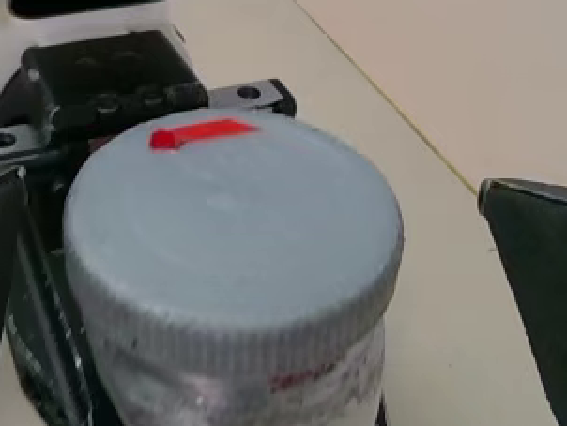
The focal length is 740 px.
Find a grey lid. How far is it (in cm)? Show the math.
Location: (237, 254)
Opposite edges: (66, 243), (402, 243)
Size in the image = 402 - 66 = 336 px
Physical size ≈ 4.4 cm
Distance = focal length · physical size / size in the image = 740 · 4.4 / 336 = 9.7 cm
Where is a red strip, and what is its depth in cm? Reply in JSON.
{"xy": [166, 141], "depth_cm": 11.5}
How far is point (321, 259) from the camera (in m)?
0.093
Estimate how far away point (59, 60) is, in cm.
16.2
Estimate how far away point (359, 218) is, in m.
0.099
